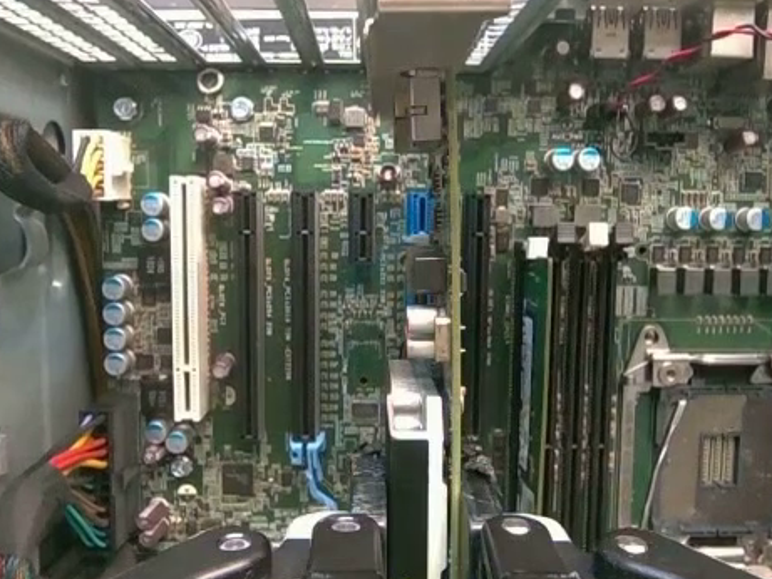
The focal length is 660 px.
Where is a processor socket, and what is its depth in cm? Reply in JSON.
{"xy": [714, 447], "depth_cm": 24.9}
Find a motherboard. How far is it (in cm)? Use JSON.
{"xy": [305, 181], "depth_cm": 23.9}
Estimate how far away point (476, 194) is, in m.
0.234
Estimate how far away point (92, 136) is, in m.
0.213
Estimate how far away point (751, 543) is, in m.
0.251
